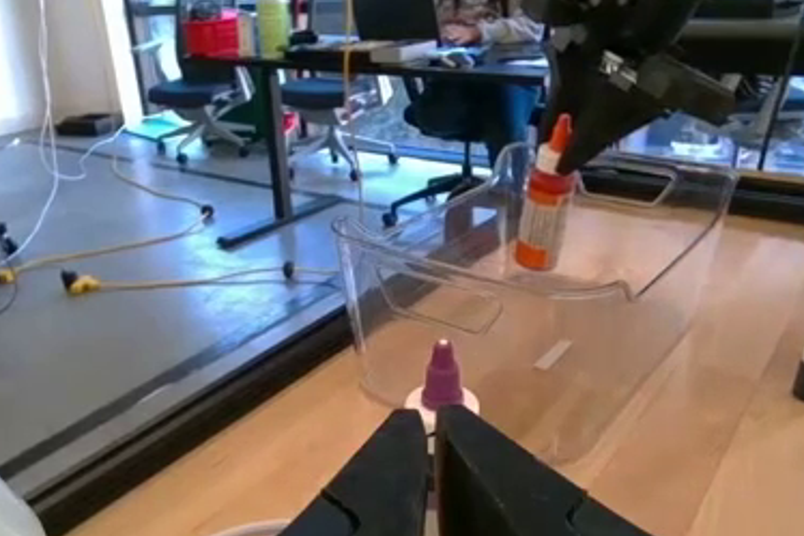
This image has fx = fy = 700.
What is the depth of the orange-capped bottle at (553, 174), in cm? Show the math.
Physical size ≈ 11.3 cm
Endpoints: (532, 267), (568, 114)
Size in pixels = √((568 - 532)² + (267 - 114)²) = 157 px
Distance from the camera = focal length · physical size / size in pixels = 700 · 11.3 / 157 = 50.4 cm
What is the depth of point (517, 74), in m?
1.858
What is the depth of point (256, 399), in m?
0.429
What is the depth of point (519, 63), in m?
2.009
